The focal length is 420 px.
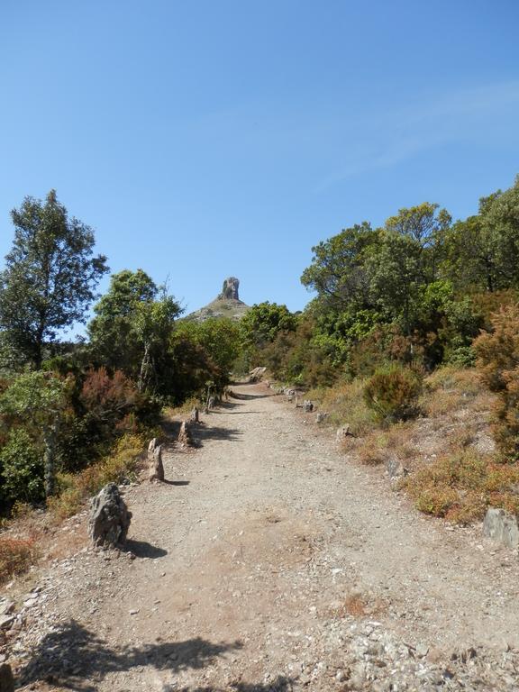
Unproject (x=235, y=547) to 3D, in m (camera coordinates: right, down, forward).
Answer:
(-0.40, 3.39, 7.11)

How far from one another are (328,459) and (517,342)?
19.5ft

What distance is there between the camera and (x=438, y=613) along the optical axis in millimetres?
5188

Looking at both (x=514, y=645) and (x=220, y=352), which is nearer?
(x=514, y=645)

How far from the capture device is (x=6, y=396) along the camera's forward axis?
1007cm

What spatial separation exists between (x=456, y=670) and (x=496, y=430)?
5.61 metres

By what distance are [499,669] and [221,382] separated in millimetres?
23945

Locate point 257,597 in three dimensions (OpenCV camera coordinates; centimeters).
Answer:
(-3, 344, 578)

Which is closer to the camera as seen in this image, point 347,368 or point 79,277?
point 79,277

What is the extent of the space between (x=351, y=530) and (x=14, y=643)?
531cm

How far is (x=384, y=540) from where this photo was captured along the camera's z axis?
7.25 metres

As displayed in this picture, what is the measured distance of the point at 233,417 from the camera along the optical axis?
67.1 feet

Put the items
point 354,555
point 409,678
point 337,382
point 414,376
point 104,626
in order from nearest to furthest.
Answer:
1. point 409,678
2. point 104,626
3. point 354,555
4. point 414,376
5. point 337,382

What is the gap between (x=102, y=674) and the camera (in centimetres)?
465

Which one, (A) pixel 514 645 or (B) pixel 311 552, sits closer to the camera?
(A) pixel 514 645

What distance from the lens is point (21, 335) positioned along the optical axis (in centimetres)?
1551

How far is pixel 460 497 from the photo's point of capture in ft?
26.0

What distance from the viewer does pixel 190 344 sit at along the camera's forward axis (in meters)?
21.0

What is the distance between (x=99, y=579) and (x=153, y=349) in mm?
12683

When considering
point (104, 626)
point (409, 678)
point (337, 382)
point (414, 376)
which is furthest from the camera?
point (337, 382)

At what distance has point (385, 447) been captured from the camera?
11.6m

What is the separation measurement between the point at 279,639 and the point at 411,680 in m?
1.50

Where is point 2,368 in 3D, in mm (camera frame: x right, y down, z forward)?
(-9308, 799, 15305)
